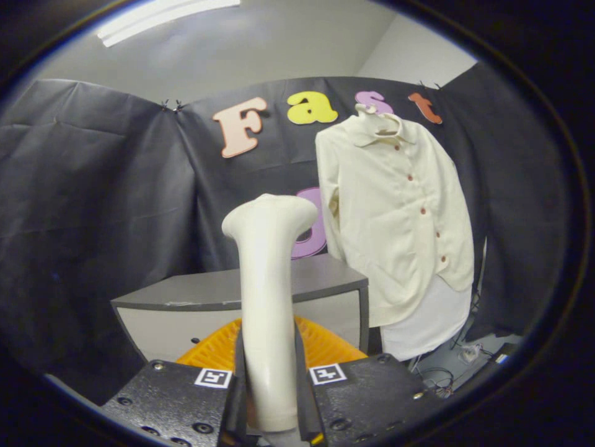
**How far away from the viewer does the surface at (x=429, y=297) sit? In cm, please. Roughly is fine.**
Around 42 cm.

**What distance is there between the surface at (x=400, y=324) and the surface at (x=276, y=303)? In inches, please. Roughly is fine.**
About 19 in.

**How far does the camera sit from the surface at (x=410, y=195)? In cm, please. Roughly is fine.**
It's roughly 46 cm from the lens.

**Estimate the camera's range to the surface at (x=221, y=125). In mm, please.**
About 811 mm.

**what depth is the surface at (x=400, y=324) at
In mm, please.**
Close to 424 mm.

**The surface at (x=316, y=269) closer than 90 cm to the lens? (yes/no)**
yes

